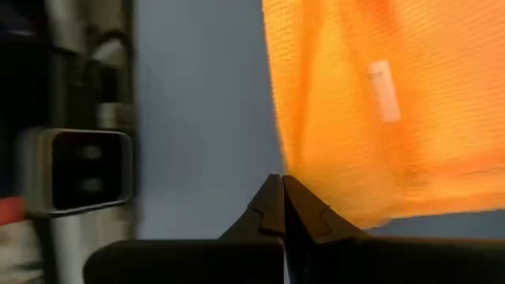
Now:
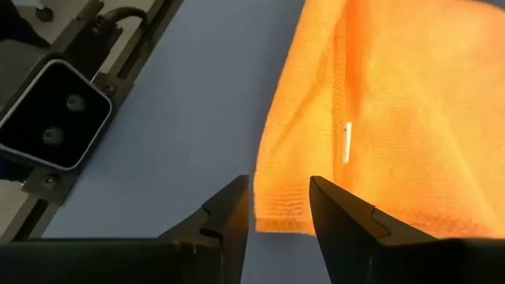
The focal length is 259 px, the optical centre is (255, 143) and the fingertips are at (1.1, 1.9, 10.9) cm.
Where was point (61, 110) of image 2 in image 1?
[84, 163]
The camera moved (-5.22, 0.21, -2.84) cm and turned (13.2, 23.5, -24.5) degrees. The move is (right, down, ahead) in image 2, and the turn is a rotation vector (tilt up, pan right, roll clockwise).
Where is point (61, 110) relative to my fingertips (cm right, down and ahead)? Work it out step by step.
Match in image 1: (84, 163)
Lens distortion: small
Corrected for the turn = (84, 163) rotated by (-13.2, -23.5, 24.5) degrees = (-147, 105)
Disparity in x = -147 - 61 = -208 px
Pixels from centre = -147 - 255 = -402 px
Depth = (focal length × move right - pixels from centre × move ahead) / disparity = (259 × (-5.22) - (-402) × (-2.84)) / (-208) = (-1351.98 - 1141.68) / (-208) = -2493.66 / (-208) = 12.0 cm
Right of the camera = (x - centre x) × depth / focal length = (61 - 255) × 12.0 / 259 = -9.0 cm
Down from the camera = (y - centre y) × depth / focal length = (110 - 143) × 12.0 / 259 = -1.5 cm
Offset = (right, down, depth) - fingertips = (-9.0, -1.5, 12.0) - (1.1, 1.9, 10.9) = (-10.1, -3.4, 1.1) cm
Would closing now pinch that exact spot? no
